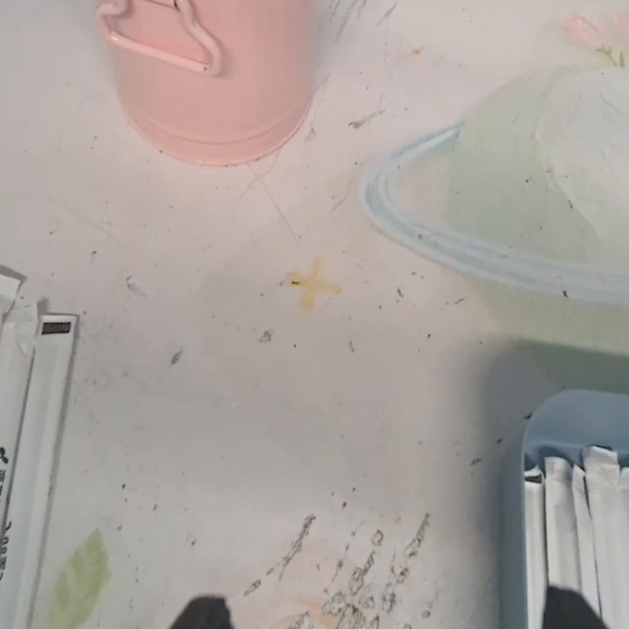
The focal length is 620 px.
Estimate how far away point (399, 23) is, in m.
0.348
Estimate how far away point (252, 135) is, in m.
0.279
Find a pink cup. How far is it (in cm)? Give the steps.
Location: (208, 3)
Endpoints: (98, 22), (313, 21)
Apparent size = sqrt((313 - 98)**2 + (22 - 21)**2) = 215 px
Real size ~ 7.9 cm
Distance from the camera = focal length * real size / apparent size = 620 * 7.9 / 215 = 22.8 cm
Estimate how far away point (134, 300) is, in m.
0.256
